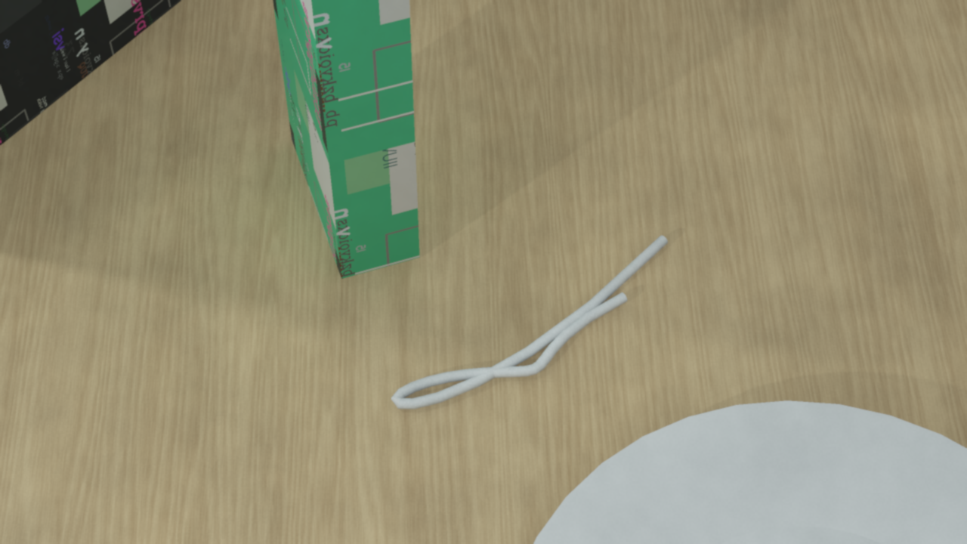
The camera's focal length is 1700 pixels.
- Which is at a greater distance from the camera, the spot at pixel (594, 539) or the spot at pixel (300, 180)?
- The spot at pixel (300, 180)
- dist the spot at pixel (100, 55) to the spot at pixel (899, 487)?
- 42.5cm
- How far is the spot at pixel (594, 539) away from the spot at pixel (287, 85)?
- 24.5cm
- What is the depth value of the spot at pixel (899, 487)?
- 68.9cm
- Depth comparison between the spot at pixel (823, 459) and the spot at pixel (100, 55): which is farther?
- The spot at pixel (100, 55)
